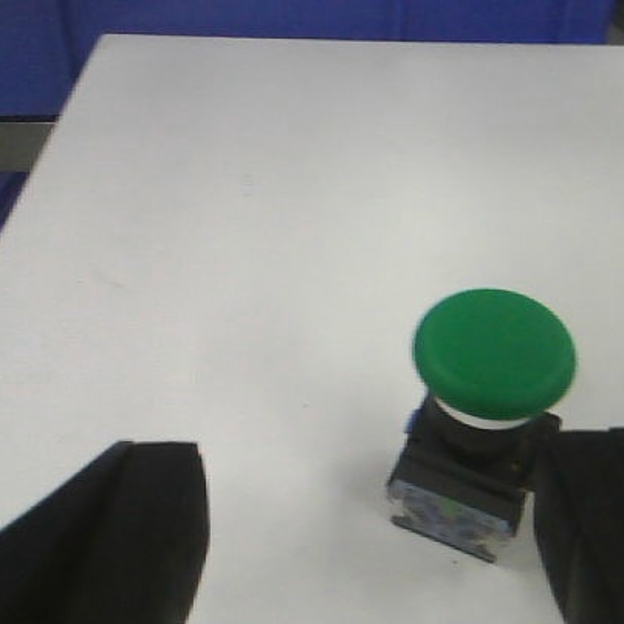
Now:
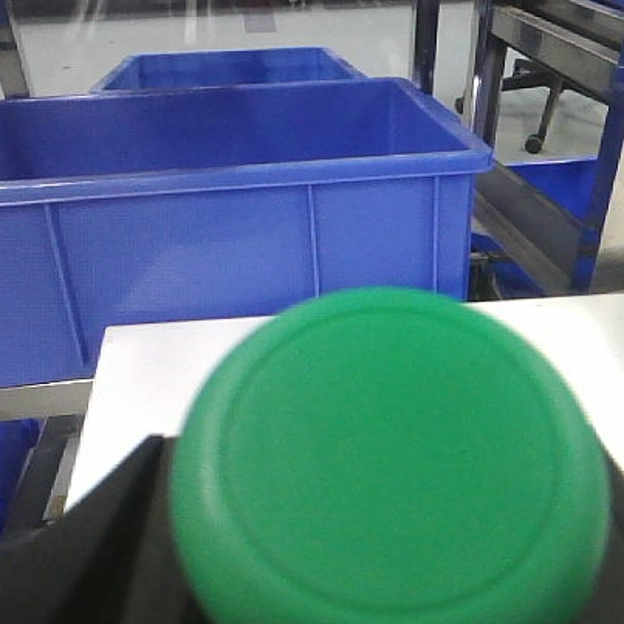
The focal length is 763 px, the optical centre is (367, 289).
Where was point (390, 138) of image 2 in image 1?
out of view
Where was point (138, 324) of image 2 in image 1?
[142, 34]
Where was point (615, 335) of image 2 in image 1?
out of view
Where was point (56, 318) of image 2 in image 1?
[33, 20]
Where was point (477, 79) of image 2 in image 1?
out of view
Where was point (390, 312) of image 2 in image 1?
moved
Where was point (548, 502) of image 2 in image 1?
moved
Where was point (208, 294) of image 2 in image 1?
[240, 6]
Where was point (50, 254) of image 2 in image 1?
out of view
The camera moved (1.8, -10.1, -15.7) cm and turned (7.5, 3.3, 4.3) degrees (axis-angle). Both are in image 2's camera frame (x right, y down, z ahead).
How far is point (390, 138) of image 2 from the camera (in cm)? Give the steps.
Same point in image 1: out of view, so can't triangulate
Depth by eye ~ 86.6 cm
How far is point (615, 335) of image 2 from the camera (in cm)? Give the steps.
Same point in image 1: out of view, so can't triangulate
Depth by eye ~ 59.6 cm
